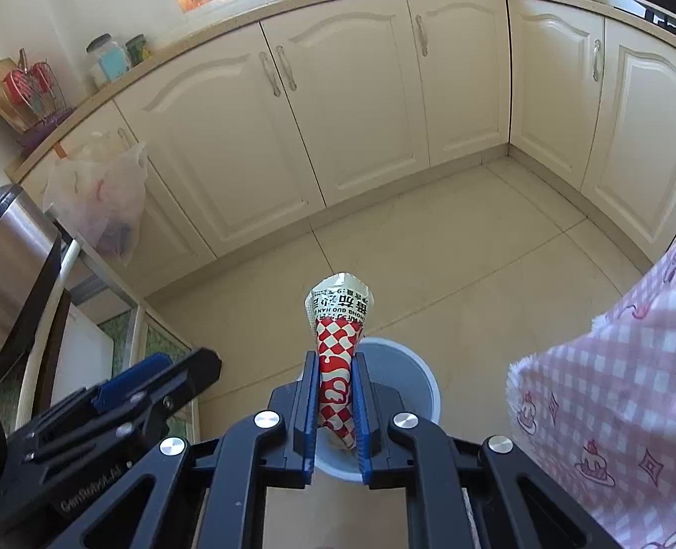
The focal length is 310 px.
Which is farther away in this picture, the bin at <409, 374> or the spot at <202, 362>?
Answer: the bin at <409, 374>
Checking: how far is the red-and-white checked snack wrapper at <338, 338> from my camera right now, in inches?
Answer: approximately 4.6 in
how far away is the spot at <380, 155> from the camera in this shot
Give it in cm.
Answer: approximately 99.8 cm
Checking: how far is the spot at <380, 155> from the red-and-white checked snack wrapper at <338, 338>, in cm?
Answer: approximately 99.2 cm
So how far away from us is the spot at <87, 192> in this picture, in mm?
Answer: approximately 580 mm
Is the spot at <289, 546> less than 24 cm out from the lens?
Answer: no
